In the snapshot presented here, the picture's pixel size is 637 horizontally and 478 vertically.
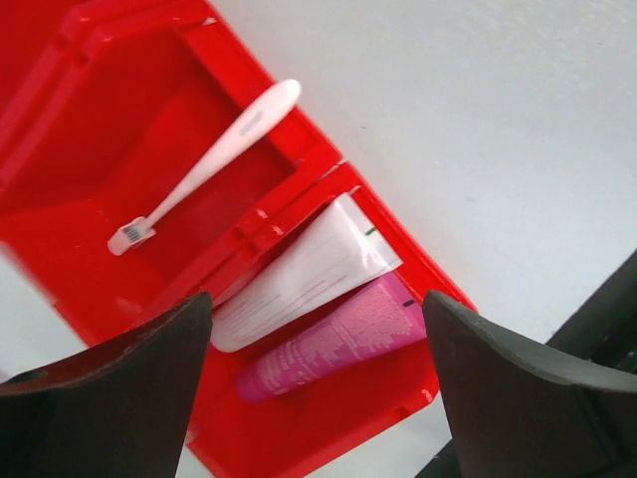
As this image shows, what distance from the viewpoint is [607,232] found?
0.231m

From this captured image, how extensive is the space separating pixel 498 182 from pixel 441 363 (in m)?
0.160

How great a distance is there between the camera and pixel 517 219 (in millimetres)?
240

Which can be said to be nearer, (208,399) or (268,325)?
(268,325)

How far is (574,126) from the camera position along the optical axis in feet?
0.722

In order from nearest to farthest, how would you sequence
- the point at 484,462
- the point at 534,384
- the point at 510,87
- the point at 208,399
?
the point at 534,384 → the point at 484,462 → the point at 510,87 → the point at 208,399

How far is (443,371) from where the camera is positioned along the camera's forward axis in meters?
0.113

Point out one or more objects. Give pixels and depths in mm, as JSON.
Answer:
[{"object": "white toothbrush", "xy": [210, 164], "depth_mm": 235}, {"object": "white toothpaste tube", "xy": [300, 280], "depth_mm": 228}]

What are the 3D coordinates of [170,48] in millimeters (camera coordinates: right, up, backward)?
(-89, 114, -227)

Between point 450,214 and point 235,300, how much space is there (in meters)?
0.150

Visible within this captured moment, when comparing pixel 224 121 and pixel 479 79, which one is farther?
pixel 224 121

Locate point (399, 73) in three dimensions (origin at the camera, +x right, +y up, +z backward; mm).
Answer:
(47, 102, -233)

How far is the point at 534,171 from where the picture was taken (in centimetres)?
23.1

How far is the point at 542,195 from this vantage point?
23.3 cm

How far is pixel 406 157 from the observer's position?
245 millimetres

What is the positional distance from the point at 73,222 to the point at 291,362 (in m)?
0.190

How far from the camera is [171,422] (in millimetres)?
99

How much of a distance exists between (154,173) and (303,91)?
0.123m
